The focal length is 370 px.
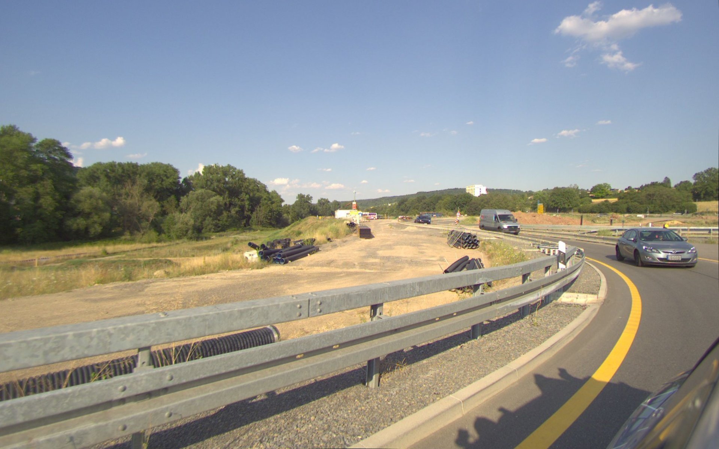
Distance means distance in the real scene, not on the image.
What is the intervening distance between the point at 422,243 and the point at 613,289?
75.0ft

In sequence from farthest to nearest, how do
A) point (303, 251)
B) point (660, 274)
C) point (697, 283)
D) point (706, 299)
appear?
point (303, 251)
point (660, 274)
point (697, 283)
point (706, 299)

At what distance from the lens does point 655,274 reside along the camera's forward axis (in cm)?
1175

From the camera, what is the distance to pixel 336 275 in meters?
17.3

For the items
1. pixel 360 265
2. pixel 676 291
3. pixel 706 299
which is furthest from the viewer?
pixel 360 265

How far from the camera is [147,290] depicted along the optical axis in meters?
12.9

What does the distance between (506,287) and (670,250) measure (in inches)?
325

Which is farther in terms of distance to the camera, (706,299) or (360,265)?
(360,265)

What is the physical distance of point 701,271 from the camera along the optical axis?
12.2 metres

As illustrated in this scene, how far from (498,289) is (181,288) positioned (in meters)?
10.7

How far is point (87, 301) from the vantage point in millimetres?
10899

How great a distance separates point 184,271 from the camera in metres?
18.3

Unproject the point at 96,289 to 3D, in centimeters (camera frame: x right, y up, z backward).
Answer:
(-919, -236, -1323)

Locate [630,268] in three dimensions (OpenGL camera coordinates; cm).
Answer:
(989, -166, -1331)

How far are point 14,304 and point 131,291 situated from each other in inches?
117

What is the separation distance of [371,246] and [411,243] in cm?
392

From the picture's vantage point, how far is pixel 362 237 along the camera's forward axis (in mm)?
38108

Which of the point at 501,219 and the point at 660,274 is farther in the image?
the point at 501,219

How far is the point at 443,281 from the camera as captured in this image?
15097mm

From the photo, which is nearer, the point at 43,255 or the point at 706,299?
the point at 706,299

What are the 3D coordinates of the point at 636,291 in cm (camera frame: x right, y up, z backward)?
(654, -159, -863)

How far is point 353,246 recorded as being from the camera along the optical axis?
3081 cm

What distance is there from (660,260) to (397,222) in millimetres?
58149
